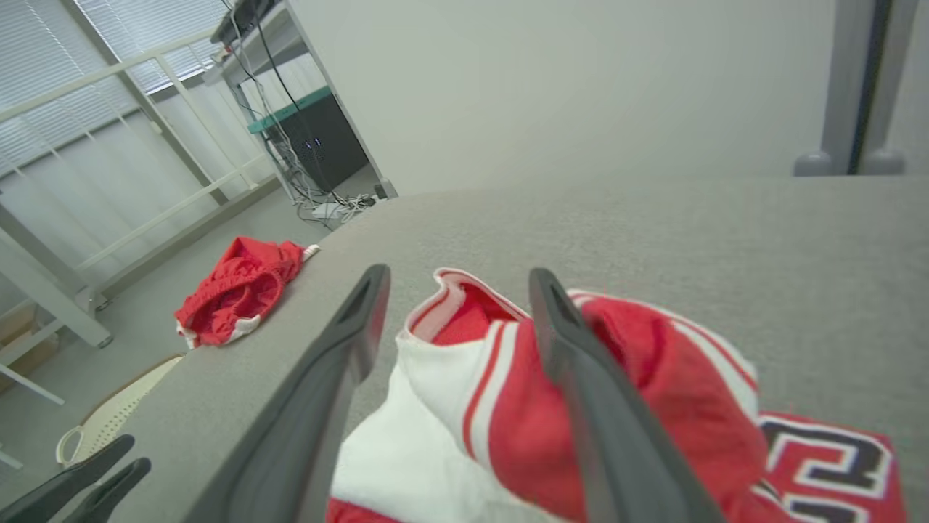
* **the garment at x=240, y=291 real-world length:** 15.3 centimetres
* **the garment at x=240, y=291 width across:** 8.3 centimetres
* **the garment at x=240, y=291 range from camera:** 40.8 centimetres
